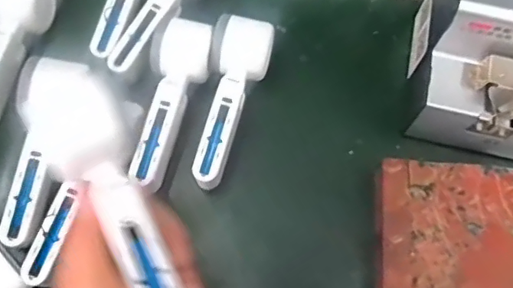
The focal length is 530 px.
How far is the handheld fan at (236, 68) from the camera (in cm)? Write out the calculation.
Edges: (239, 15), (211, 190)
Physical size ≈ 16.7 cm
Size in the image = √((239 - 211)² + (190 - 15)²) = 177 px
Distance = focal length × physical size / size in the image = 530 × 16.7 / 177 = 50.0 cm
